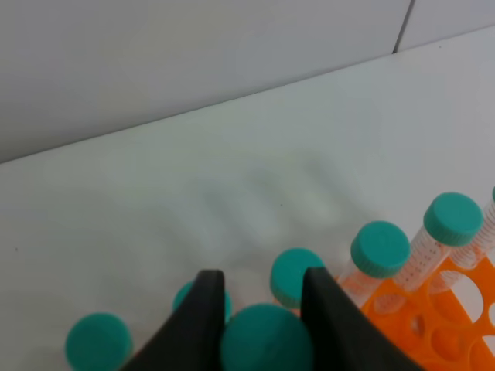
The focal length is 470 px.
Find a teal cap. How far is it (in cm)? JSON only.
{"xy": [265, 338], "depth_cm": 9.7}
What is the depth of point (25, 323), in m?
0.301
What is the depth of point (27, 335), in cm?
29.7
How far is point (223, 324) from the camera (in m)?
0.111
